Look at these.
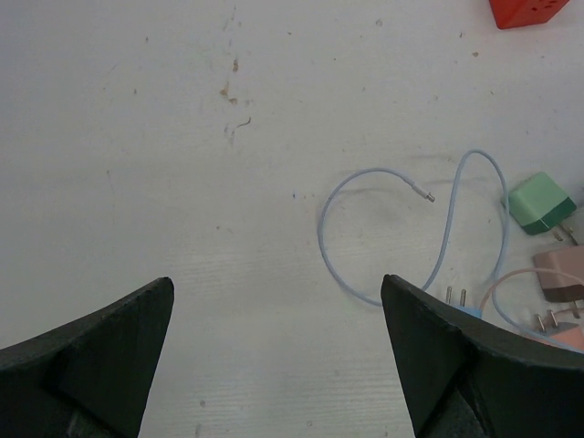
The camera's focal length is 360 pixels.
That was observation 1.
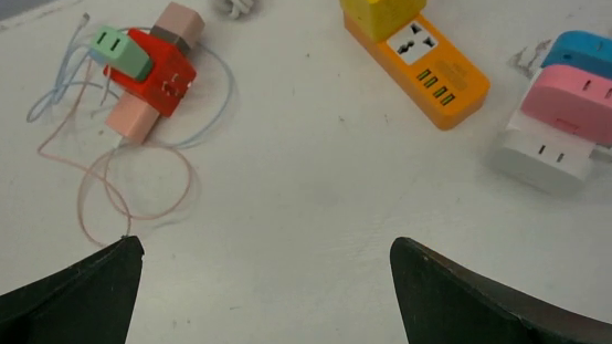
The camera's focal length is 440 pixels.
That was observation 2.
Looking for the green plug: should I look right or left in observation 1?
right
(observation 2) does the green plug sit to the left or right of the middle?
left
